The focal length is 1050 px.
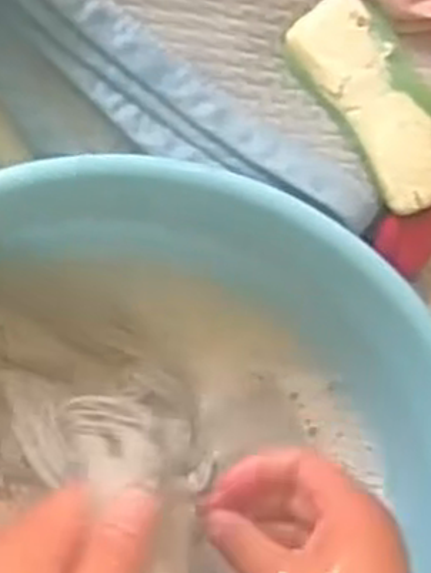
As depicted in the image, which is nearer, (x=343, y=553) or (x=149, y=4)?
(x=343, y=553)

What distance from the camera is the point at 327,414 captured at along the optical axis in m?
0.549

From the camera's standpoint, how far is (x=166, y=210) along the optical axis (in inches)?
19.02

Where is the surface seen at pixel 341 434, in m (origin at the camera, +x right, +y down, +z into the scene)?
(0.065, 0.077, 0.548)

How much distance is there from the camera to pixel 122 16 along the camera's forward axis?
1.844 ft

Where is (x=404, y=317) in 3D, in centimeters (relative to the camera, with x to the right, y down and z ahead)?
(8.3, 1.4, 47.1)

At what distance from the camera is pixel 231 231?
0.486m

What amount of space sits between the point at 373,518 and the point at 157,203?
0.169 m

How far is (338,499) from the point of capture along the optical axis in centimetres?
42.5

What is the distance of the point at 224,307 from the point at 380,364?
8.8cm

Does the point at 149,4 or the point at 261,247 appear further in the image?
the point at 149,4

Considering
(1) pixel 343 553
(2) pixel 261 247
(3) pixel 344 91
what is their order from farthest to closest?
(3) pixel 344 91 > (2) pixel 261 247 > (1) pixel 343 553

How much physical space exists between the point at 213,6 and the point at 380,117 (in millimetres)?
109

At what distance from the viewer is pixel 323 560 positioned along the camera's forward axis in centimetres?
40.9

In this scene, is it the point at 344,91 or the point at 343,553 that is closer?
the point at 343,553

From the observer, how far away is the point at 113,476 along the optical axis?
0.358 meters

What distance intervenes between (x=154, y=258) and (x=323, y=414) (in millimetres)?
121

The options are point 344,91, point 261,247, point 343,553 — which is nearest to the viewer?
point 343,553

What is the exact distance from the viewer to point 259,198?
0.475m

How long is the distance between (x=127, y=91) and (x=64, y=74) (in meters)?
0.037

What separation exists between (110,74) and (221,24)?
67mm

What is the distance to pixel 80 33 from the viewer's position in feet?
1.823

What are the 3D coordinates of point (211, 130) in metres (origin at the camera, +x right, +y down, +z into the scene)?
(-0.002, -0.083, 0.565)
